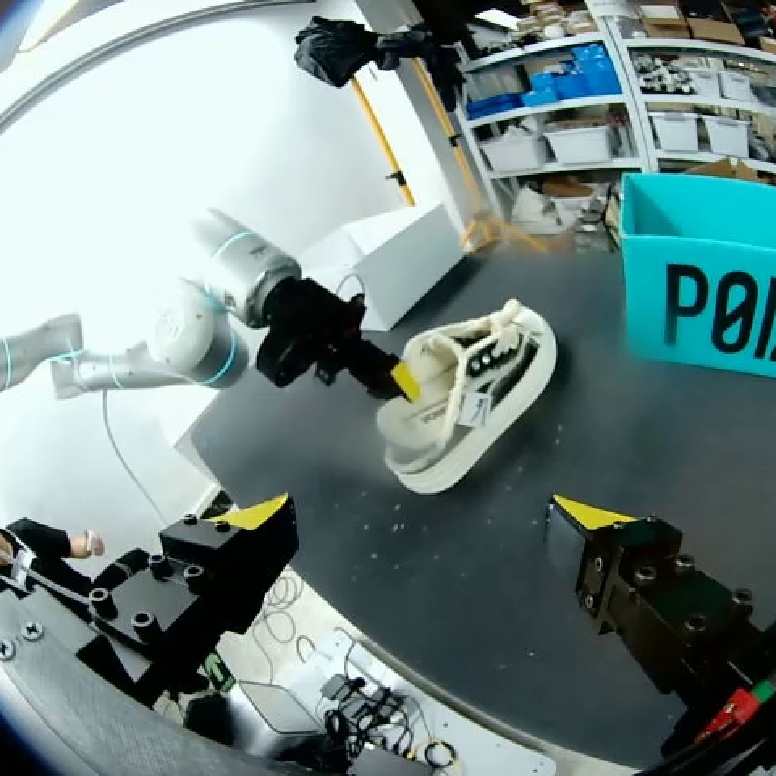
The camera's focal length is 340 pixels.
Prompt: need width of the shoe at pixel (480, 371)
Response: 138 mm

